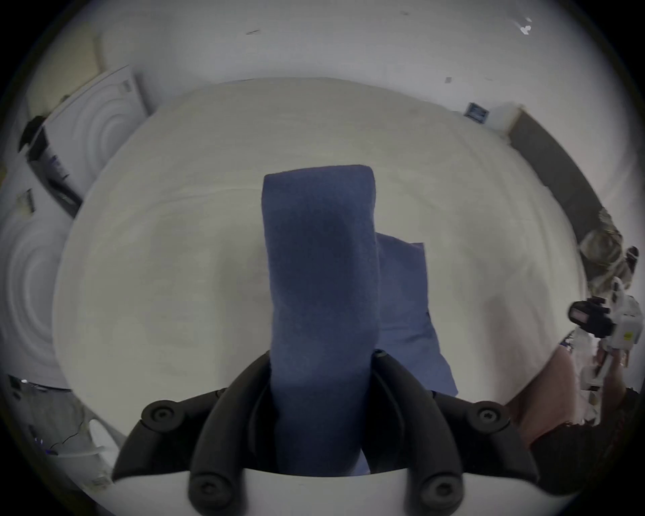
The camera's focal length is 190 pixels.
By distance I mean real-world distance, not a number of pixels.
(1) Checking: how far is point (455, 244) from point (245, 379)?
Solution: It's about 0.314 m.
(2) What's the camera's distance to point (356, 383)?
Solution: Approximately 0.077 m.
(3) Are the camera and point (390, 134) more than 0.6 m apart? Reply YES or NO.
Solution: NO.
(4) What's the camera's distance to point (396, 185)?
Solution: That's 0.286 m.
